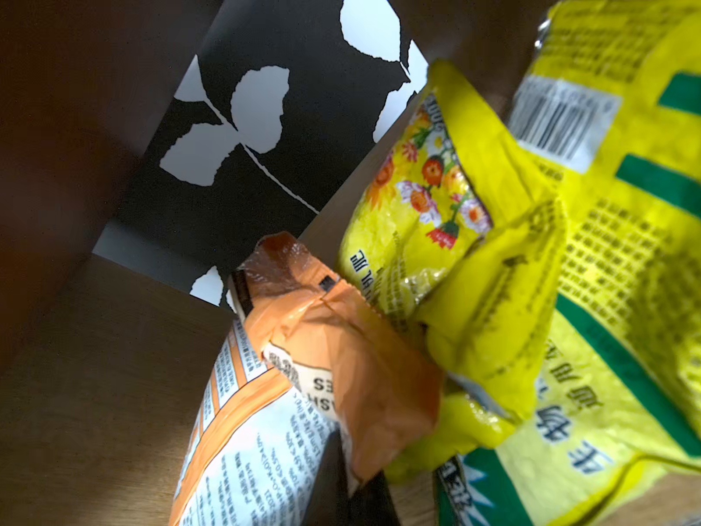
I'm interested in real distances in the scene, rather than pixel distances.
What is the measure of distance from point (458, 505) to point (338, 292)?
67mm

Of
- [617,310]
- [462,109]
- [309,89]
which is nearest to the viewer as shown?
[617,310]

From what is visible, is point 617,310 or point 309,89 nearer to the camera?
point 617,310

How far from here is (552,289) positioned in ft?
0.219

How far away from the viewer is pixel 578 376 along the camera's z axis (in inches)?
2.59

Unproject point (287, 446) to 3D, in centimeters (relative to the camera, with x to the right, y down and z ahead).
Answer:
(-2.2, 6.1, 10.3)

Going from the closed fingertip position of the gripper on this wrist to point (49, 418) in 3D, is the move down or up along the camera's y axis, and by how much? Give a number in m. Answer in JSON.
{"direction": "down", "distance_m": 0.031}

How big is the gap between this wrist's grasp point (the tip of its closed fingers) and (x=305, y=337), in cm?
3.3

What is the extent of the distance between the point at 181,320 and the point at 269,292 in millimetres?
203

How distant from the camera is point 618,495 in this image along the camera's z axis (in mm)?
64

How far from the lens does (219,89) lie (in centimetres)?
31.5

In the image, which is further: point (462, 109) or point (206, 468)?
point (206, 468)

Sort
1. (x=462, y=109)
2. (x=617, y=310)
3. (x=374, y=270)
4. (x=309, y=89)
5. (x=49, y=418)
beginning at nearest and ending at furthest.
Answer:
(x=617, y=310) → (x=462, y=109) → (x=374, y=270) → (x=49, y=418) → (x=309, y=89)

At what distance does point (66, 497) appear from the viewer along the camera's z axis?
5.89 inches

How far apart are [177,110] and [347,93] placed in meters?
0.197

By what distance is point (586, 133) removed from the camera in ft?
0.220

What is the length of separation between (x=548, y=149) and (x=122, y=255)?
0.381 m

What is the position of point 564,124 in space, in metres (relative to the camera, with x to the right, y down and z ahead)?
(0.050, -0.030, 0.070)

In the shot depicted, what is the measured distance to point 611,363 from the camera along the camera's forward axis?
63mm

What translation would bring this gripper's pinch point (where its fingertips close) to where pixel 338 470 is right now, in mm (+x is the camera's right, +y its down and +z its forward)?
(-2, -6, -24)

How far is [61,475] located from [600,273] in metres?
0.252

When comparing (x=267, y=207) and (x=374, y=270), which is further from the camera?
(x=267, y=207)

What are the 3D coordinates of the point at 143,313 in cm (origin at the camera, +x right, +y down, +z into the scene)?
(-18.1, 4.1, 25.3)

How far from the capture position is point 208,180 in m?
0.334

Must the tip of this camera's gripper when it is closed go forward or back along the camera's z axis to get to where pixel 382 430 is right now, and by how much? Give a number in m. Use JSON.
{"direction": "back", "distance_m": 0.025}

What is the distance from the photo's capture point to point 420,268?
89 mm

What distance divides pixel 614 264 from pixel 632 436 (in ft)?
0.109
